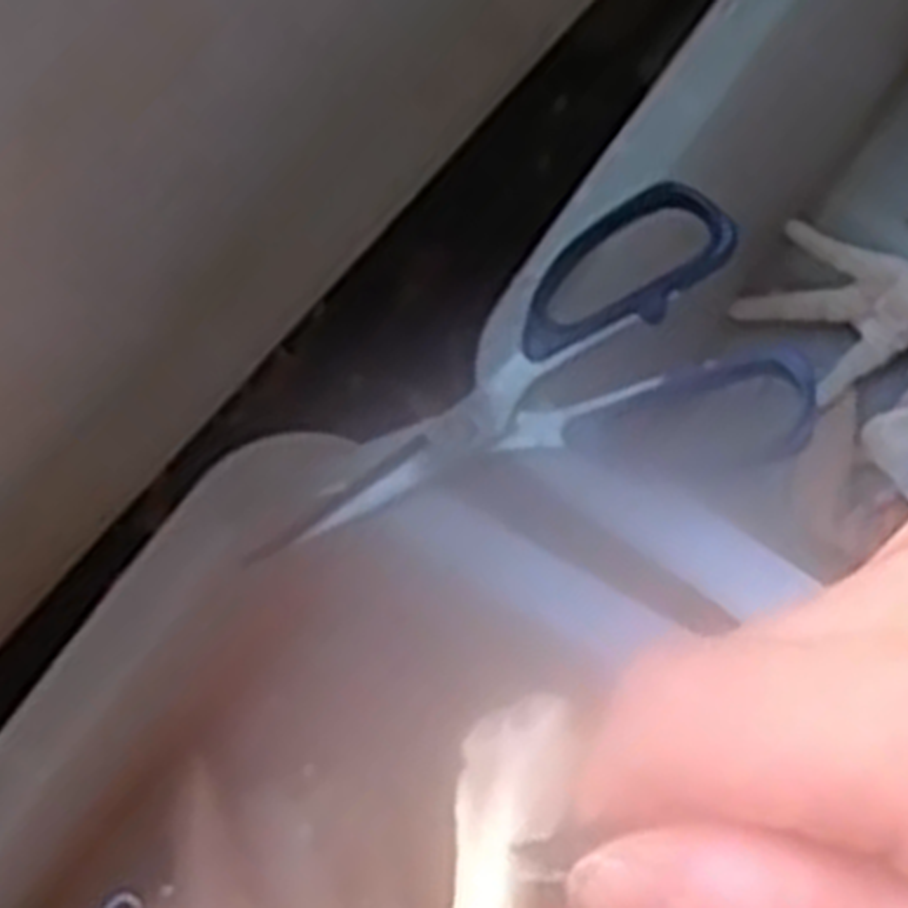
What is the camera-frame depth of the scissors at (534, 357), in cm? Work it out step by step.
Edges: (251, 555), (802, 442)
Physical size across the line of sight: about 17.9 cm
Size in the image = sqrt((802 - 251)^2 + (555 - 442)^2) = 562 px
Focal length: about 1690 px
Depth = focal length * physical size / size in the image = 1690 * 17.9 / 562 = 53.8 cm
